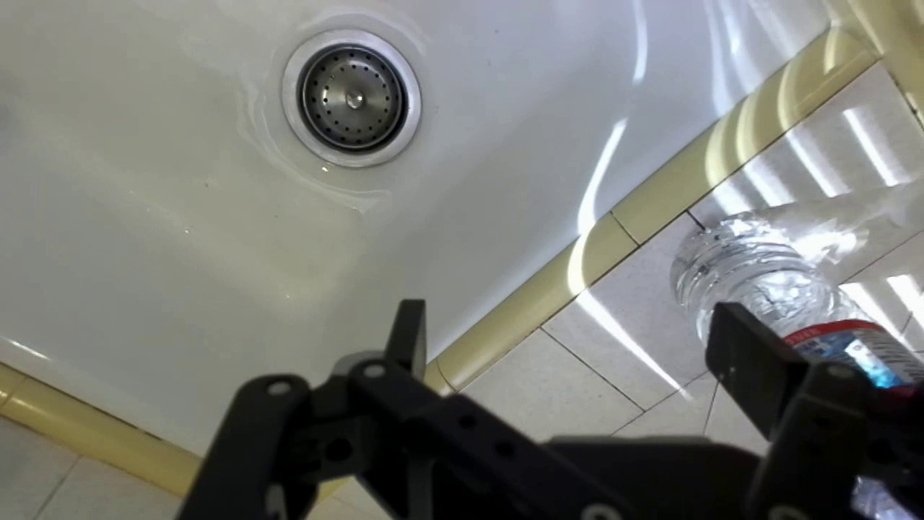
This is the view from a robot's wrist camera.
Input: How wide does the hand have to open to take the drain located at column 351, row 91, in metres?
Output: 0.110 m
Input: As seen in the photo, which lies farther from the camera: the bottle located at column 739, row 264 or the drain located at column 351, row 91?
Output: The drain
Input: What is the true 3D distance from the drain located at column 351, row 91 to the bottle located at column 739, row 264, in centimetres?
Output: 32.3 cm
